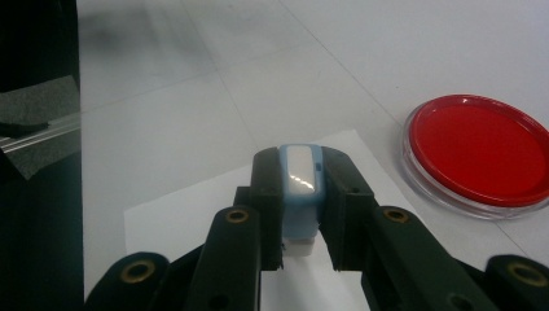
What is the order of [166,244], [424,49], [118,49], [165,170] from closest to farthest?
[166,244] < [165,170] < [424,49] < [118,49]

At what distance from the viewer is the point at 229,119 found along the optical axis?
0.196m

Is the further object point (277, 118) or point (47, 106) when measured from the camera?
point (47, 106)

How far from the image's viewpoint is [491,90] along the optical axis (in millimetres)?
200

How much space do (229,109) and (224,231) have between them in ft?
0.501

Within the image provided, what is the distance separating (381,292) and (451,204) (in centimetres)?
11.1

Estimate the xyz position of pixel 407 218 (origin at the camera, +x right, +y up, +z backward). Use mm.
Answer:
(31, -15, -65)

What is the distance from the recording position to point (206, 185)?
0.166 m

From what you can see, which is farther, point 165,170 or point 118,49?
point 118,49

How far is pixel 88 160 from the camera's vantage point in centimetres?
18.3

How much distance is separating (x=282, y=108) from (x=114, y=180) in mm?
119

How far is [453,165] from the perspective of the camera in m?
0.150

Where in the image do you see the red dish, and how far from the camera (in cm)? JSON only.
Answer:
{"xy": [478, 152], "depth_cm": 15.4}

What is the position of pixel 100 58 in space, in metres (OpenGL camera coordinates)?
(-0.154, 0.085, -0.248)

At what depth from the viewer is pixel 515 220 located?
0.472ft

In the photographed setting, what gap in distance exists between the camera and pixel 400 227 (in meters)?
0.062

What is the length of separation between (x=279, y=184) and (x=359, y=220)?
0.022 m

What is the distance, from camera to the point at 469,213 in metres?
0.145
